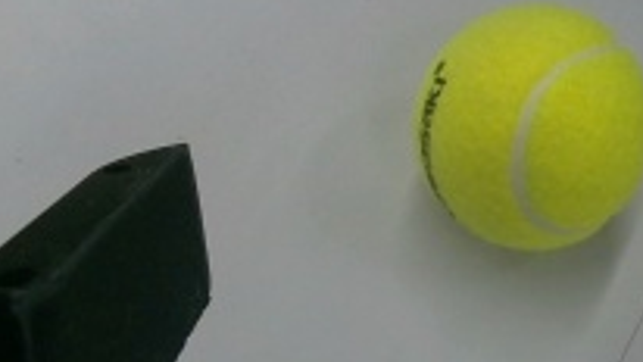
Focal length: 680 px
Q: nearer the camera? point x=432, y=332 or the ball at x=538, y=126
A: the ball at x=538, y=126
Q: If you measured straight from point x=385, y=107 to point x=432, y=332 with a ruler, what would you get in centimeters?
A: approx. 8.0 cm
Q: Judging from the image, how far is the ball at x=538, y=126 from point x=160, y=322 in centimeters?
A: approx. 10.1 cm
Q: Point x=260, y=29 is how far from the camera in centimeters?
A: approx. 25.0 cm
